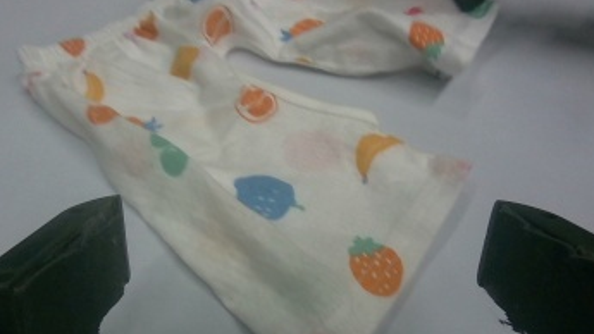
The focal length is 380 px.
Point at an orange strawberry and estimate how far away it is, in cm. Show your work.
Pixel: (376, 267)
Opposite edges: (350, 255), (401, 280)
Span in the image = sqrt((401 - 350)^2 + (280 - 255)^2) = 57 px
Actual span: about 2.4 cm
Distance = focal length * actual span / span in the image = 380 * 2.4 / 57 = 16.0 cm
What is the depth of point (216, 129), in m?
0.221
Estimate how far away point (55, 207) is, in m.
0.183
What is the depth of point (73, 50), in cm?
25.8
